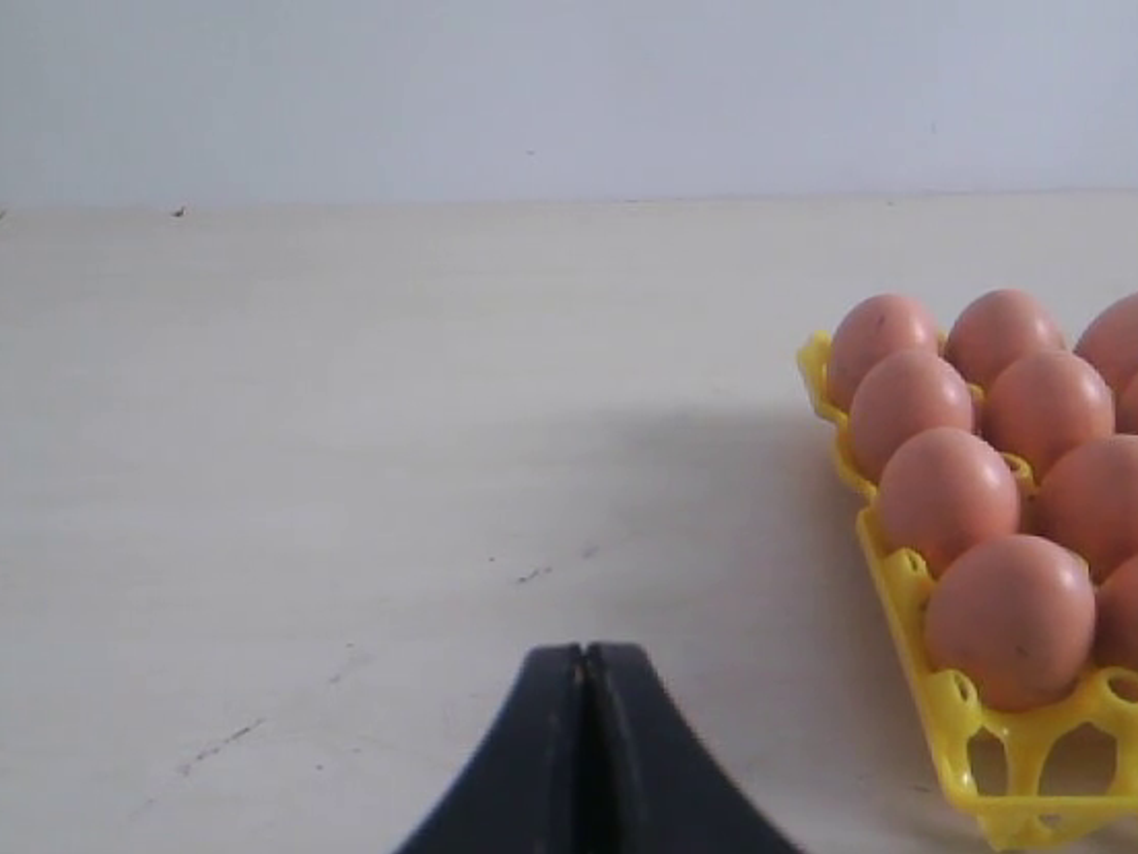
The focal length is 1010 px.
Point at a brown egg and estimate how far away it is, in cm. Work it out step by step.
Pixel: (1011, 615)
Edge pixels: (973, 680), (1061, 548)
Size in pixels = sqrt((1061 - 973)^2 + (680 - 548)^2) = 159 px
Real size: about 4.3 cm
Depth = focal length * real size / size in pixels = 1010 * 4.3 / 159 = 27.3 cm
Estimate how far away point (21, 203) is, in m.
0.66
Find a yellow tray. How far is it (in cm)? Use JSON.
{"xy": [1029, 789], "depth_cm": 27.1}
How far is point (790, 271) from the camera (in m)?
0.58
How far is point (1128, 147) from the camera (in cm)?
65.8
